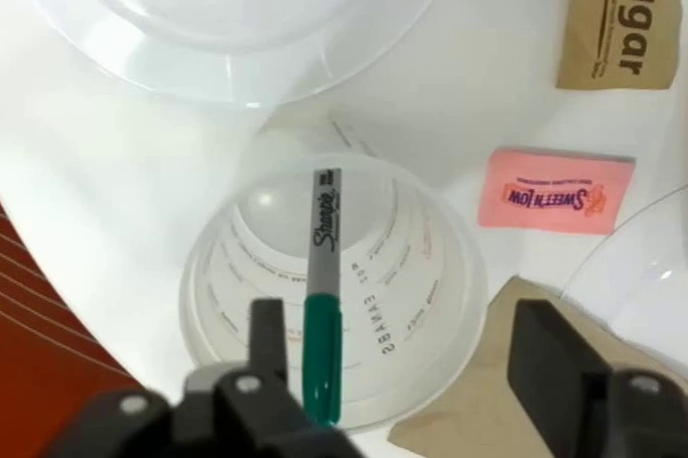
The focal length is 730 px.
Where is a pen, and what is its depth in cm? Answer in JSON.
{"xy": [321, 313], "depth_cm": 24.6}
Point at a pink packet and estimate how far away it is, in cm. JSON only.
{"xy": [553, 193], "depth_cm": 32.2}
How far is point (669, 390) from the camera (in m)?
0.124
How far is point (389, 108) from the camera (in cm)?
30.8
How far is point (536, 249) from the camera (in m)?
0.334
